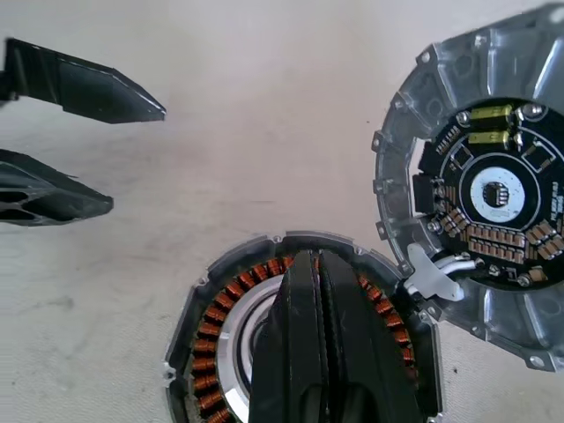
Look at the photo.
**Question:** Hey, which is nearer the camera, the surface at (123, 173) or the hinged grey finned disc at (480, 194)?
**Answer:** The hinged grey finned disc at (480, 194)

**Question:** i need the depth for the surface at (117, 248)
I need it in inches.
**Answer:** Around 6.4 inches

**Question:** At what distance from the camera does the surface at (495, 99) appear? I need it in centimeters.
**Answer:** Around 8.4 centimeters

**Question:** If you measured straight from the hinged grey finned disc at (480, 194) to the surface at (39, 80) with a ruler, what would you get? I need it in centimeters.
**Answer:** Around 18.9 centimeters

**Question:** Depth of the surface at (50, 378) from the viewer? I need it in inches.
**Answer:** Around 5.1 inches

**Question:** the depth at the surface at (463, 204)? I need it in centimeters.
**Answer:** Around 9.9 centimeters

